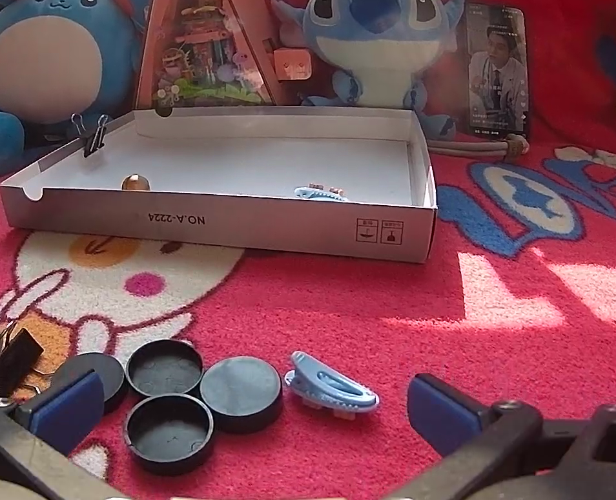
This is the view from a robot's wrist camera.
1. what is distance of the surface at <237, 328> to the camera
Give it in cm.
22.7 centimetres.
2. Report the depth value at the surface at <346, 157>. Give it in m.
0.422 metres.
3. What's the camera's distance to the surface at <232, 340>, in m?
0.220 metres.
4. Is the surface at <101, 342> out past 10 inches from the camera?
No.
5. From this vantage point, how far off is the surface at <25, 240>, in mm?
302 millimetres.
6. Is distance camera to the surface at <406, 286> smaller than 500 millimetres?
Yes.
